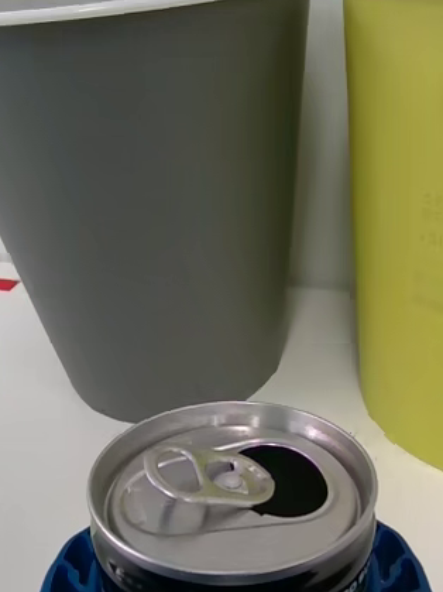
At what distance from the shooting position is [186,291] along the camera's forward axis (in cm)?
28.9

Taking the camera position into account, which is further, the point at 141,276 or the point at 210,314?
the point at 210,314

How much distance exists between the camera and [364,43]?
8.55 inches

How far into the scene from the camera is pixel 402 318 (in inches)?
10.33

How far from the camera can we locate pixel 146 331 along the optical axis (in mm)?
299

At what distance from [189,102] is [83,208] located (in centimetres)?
6.7

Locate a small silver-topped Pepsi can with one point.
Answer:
[233, 513]

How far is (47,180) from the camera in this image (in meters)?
0.25

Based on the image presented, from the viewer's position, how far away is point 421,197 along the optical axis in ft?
0.72

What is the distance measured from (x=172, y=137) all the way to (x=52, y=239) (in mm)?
79

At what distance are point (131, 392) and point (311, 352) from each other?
0.440 ft

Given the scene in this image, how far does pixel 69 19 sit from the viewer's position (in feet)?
0.66

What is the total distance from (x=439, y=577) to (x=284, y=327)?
186mm

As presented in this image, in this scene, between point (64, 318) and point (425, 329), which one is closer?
point (425, 329)

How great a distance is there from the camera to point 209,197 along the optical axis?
26.2cm

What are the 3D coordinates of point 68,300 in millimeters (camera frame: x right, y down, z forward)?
(-81, 3, 295)

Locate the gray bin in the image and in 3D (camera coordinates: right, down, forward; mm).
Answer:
(138, 174), at (-35, -51, 244)

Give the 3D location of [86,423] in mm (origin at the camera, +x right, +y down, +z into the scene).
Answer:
(-86, 82, 351)

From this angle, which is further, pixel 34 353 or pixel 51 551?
pixel 34 353
